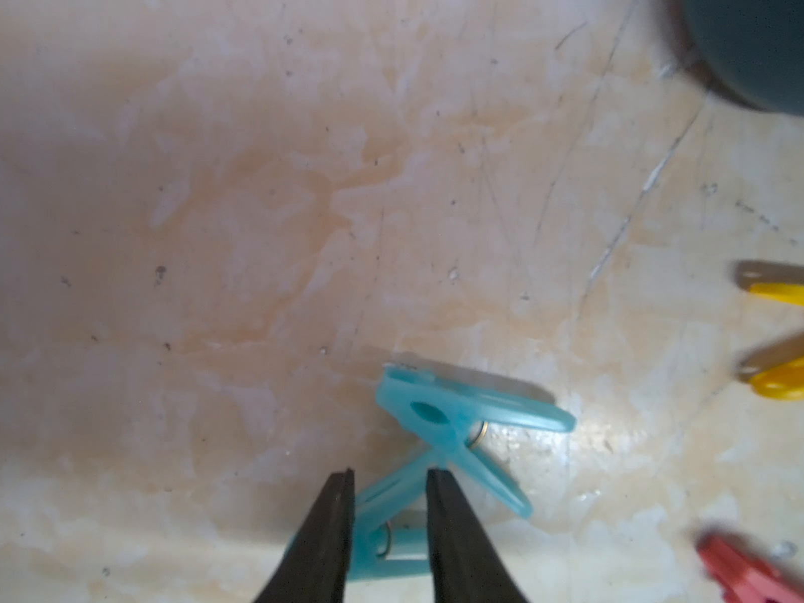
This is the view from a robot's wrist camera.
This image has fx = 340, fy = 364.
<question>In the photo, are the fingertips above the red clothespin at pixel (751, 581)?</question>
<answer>Yes.</answer>
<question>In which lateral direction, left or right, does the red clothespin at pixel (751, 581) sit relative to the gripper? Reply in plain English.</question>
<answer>Horizontally, the red clothespin at pixel (751, 581) is offset from the gripper to the right.</answer>
